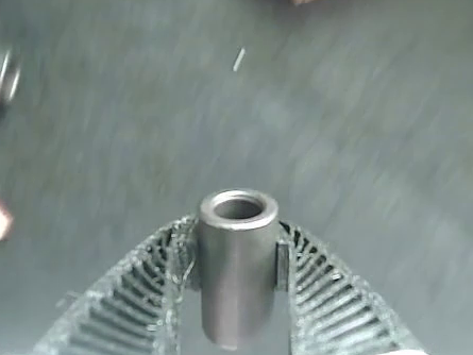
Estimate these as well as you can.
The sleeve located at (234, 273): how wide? 2 cm
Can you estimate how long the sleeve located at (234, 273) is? 4 cm
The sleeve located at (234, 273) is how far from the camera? 12 cm
